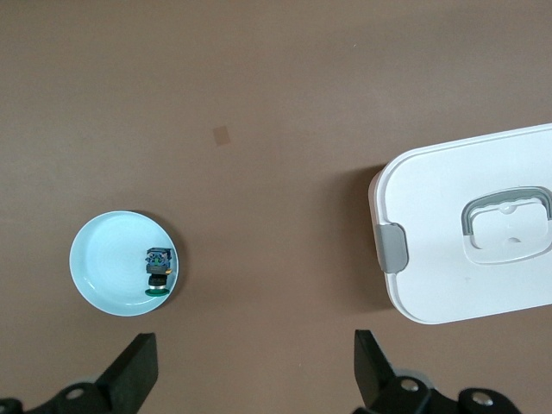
the spot at <257, 90> camera depth ... 552mm.
the spot at <146, 101> distance from viewpoint ... 550mm.
depth at the spot at <84, 97> ... 548mm.
estimated depth of the spot at <144, 185> ... 567mm.
distance camera to the spot at <104, 178> ... 564mm.
depth reading for the spot at <533, 370> ... 617mm.
the spot at <203, 250> depth ... 582mm.
